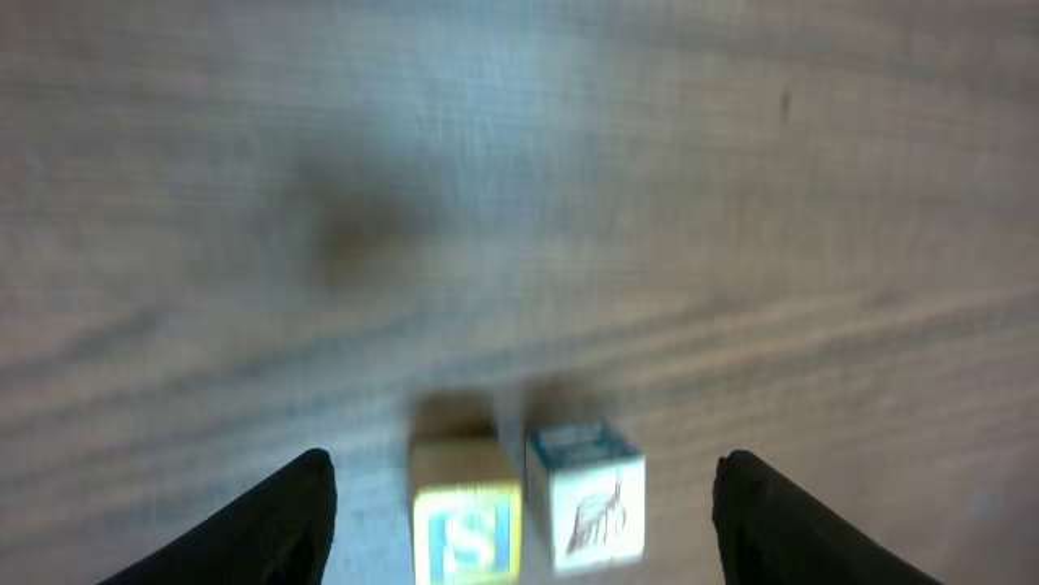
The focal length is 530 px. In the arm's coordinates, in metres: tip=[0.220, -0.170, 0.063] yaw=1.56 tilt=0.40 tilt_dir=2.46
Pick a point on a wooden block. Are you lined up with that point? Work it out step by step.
Wooden block: pixel (466, 496)
Going straight down, the gripper lands at: (458, 369)
Error right in the image ~ -0.003 m
Error up in the image ~ -0.025 m
Image right, in the arm's axes = (cos(yaw), sin(yaw)) = (cos(1.56), sin(1.56)) = (0.011, 1.000)
Image up, in the arm's axes = (-sin(yaw), cos(yaw)) = (-1.000, 0.011)
Move = error right * image right + error up * image up = -0.003 * (0.011, 1.000) + (-0.025) * (-1.000, 0.011) = (0.025, -0.003) m
New position = tip + move = (0.220, -0.170) + (0.025, -0.003) = (0.245, -0.173) m
Distance to move = sqrt(0.025**2 + (-0.003)**2) = 0.025 m
Lined up (within 0.02 m)? 0.025 >= 0.02, so no
